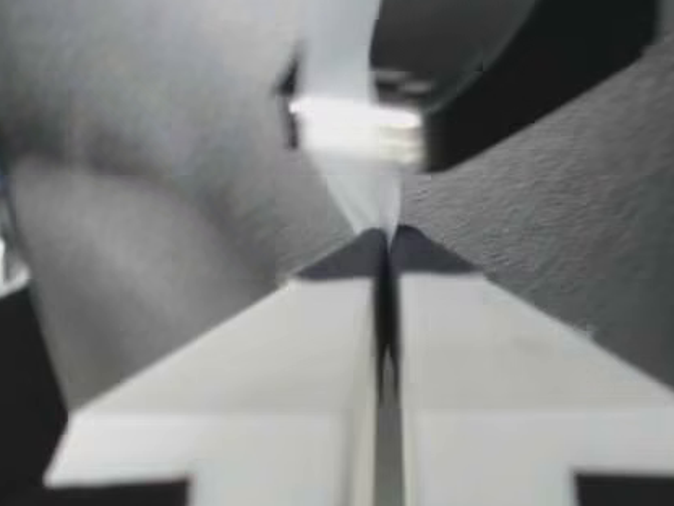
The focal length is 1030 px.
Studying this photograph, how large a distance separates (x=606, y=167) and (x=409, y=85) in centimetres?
7.1

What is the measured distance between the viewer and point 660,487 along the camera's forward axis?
6.0cm

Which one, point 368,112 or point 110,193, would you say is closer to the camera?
point 368,112

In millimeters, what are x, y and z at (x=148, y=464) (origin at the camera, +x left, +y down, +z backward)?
(12, 13, -64)

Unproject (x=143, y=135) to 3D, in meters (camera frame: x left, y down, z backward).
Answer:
(0.059, -0.036, -0.320)

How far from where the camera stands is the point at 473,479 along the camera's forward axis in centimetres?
6.2

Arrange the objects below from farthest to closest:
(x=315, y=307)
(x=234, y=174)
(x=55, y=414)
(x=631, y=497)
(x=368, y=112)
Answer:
(x=55, y=414), (x=234, y=174), (x=368, y=112), (x=315, y=307), (x=631, y=497)

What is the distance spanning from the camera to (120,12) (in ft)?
1.000

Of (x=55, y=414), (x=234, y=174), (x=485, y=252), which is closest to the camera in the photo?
(x=485, y=252)

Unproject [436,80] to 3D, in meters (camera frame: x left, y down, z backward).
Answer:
(-0.014, -0.024, -0.141)

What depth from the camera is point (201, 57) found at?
0.931ft

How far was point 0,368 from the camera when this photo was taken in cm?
175.5

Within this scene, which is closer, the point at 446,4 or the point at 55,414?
the point at 446,4

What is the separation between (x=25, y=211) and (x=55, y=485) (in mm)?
358

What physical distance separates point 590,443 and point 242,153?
9.01 inches

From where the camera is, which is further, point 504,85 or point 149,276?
point 149,276

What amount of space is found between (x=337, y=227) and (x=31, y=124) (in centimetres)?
15.8

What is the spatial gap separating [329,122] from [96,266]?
0.804 feet

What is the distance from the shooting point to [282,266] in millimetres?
290

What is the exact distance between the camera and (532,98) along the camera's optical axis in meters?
0.148

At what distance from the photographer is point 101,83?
32.8cm

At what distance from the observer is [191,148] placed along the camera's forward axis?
303mm

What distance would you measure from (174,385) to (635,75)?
137mm
